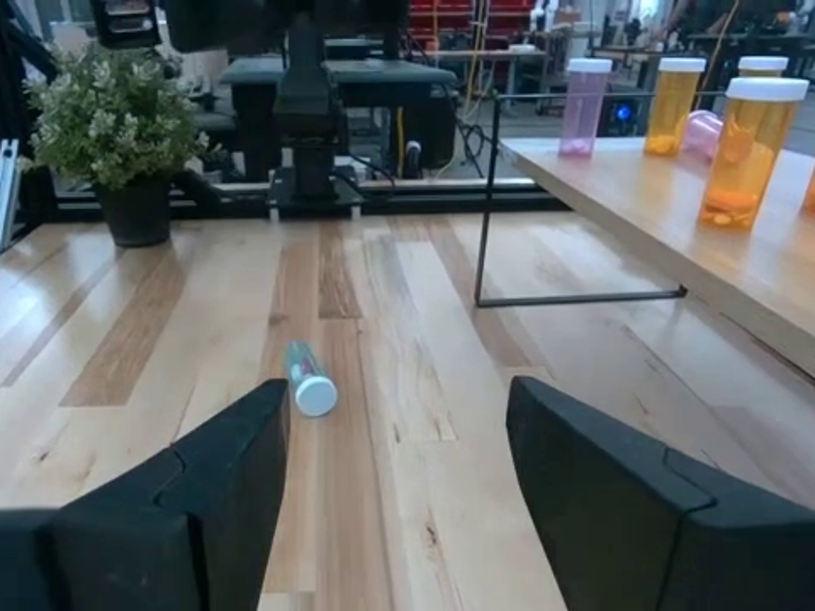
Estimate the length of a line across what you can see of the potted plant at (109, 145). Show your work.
Physical size ≈ 16.5 cm
Edge pixels: (31, 145), (199, 145)
Size in pixels = 199 − 31 = 168 px
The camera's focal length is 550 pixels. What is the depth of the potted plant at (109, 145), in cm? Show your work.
Depth = focal length × physical size / size in pixels = 550 × 16.5 / 168 = 54.0 cm
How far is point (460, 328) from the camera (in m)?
0.469
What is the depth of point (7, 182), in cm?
65.8
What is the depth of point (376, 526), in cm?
28.4
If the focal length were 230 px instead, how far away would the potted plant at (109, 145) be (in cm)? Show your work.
Depth = focal length × physical size / size in pixels = 230 × 16.5 / 168 = 22.6 cm
